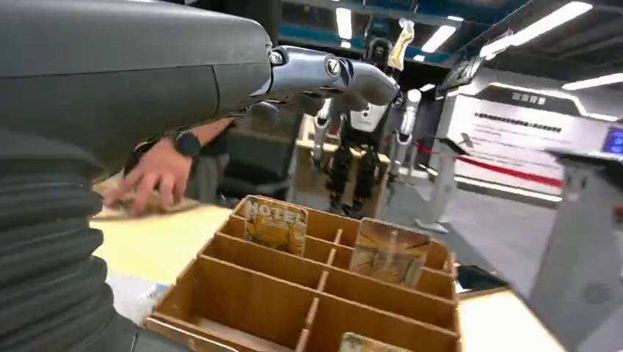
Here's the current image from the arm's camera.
So how far away from us is the surface at <272, 255> in this picture?
=> 26.8 cm
What depth does the camera see the surface at <260, 209> at?
=> 27.7 cm
Compare the depth of the surface at <386, 182> and the surface at <220, 276>. Which is farther?
=> the surface at <386, 182>
What's the range from the camera to the surface at <377, 301>?
=> 25.3 cm
Between the surface at <260, 209> and the surface at <272, 255>, how far is it?
=> 4.1 cm
What's the depth to the surface at <256, 228>?
=> 28.3 cm
How far away does the surface at <279, 238> sit from the point where this was shot?
=> 28.0 cm
